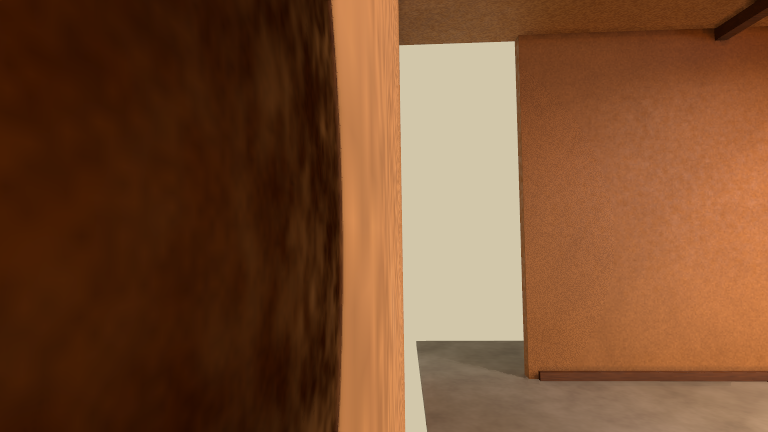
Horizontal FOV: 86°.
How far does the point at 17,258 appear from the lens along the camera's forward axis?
0.09 meters

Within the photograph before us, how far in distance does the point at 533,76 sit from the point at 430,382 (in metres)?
2.75

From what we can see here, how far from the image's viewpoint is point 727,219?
3.43 metres

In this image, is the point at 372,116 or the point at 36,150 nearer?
the point at 372,116

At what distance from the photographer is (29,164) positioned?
0.301 feet

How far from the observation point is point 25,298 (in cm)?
9.0

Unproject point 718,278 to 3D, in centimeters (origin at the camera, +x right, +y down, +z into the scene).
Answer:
(277.9, 51.9, 341.5)

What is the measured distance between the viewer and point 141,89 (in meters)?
0.13

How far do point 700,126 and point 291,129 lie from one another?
425.1 centimetres

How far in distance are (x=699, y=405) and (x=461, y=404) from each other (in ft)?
5.42

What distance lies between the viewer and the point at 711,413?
9.015ft

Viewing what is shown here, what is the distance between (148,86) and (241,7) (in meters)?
0.10

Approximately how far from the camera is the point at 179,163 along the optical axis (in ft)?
0.50

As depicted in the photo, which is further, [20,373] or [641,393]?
[641,393]

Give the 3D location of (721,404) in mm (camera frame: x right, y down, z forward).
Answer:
(2371, 1324, 2888)

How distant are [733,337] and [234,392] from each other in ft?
14.57

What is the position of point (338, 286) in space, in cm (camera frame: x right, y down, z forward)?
(-5.8, 9.0, 52.5)

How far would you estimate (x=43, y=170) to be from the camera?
9.5cm

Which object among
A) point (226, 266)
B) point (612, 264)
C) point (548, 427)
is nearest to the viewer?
point (226, 266)

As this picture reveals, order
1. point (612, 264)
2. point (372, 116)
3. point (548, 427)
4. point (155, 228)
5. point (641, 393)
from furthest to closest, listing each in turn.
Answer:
point (612, 264), point (641, 393), point (548, 427), point (155, 228), point (372, 116)

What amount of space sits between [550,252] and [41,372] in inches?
146.29

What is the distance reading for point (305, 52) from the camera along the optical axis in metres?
0.36
